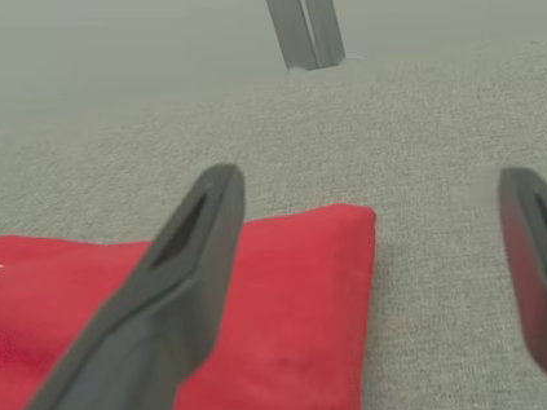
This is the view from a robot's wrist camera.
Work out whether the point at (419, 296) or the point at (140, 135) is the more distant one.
The point at (140, 135)

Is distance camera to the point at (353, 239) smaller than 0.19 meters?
No

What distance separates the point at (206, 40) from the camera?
0.764 meters

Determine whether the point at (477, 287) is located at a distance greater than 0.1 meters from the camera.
Yes

